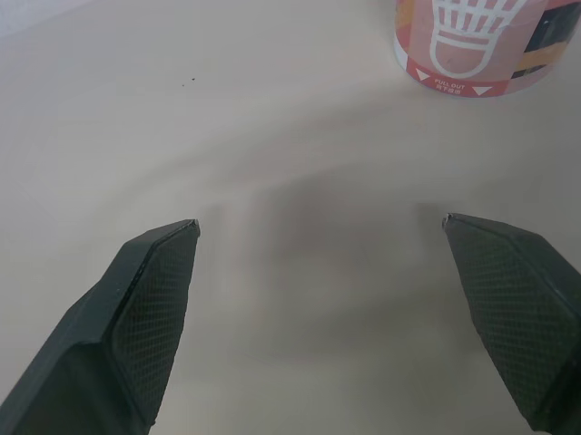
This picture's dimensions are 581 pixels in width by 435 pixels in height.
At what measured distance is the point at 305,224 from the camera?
12.4 centimetres

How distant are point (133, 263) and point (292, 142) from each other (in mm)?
88

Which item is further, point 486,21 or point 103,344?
point 486,21

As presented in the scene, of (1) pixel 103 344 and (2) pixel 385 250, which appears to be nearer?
(1) pixel 103 344

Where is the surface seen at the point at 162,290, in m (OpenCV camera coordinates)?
(-0.027, 0.015, 0.074)

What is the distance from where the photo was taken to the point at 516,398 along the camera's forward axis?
71 mm

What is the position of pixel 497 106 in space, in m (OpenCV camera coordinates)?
(0.077, -0.042, 0.134)

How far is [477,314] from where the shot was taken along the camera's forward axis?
0.085 m

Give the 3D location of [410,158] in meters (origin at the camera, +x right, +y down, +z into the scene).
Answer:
(0.043, -0.022, 0.129)

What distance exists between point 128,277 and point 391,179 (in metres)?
0.093

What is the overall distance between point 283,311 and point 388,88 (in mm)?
100

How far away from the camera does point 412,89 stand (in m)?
0.145

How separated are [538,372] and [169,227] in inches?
3.19

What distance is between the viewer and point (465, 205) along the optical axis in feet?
0.380

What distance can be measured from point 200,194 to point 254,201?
0.073ft

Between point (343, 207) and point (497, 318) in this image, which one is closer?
point (497, 318)

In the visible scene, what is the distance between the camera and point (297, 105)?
0.492 feet

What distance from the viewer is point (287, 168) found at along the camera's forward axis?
136mm

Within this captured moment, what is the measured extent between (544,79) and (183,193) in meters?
0.146

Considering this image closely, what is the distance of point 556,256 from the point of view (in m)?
0.068

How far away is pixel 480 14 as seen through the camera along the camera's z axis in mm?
109
